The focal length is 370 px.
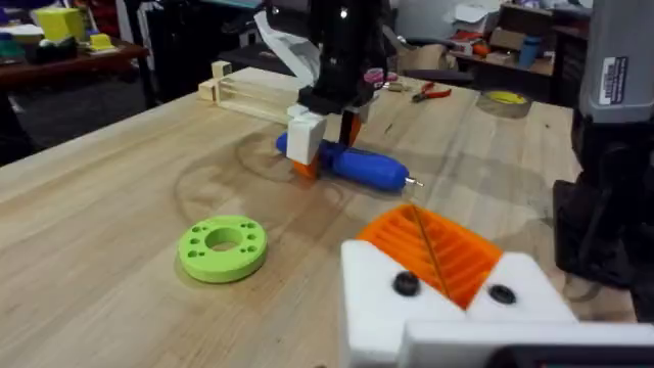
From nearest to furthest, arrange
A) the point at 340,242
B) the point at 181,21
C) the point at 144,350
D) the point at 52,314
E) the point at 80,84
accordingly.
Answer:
the point at 144,350, the point at 52,314, the point at 340,242, the point at 181,21, the point at 80,84

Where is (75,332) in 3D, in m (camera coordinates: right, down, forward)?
(-0.208, 0.121, 0.311)

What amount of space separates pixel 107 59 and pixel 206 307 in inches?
54.01

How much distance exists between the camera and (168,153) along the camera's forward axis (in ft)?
1.873

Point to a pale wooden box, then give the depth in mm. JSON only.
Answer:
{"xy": [245, 92], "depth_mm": 728}

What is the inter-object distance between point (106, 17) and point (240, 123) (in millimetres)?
3240

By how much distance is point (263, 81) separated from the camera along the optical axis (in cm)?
72.7

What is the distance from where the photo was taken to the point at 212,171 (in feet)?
1.762

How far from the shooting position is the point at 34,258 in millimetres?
379

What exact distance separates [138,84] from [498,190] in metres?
3.598

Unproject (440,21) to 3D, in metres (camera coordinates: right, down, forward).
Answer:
(0.730, -1.036, 2.323)

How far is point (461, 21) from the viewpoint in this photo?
2346mm

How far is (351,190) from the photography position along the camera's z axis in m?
0.512

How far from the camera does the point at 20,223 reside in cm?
42.1

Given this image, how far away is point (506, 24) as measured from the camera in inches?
83.83

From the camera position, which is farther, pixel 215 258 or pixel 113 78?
pixel 113 78

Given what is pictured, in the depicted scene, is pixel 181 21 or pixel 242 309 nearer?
pixel 242 309

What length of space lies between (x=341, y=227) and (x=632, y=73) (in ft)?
1.036
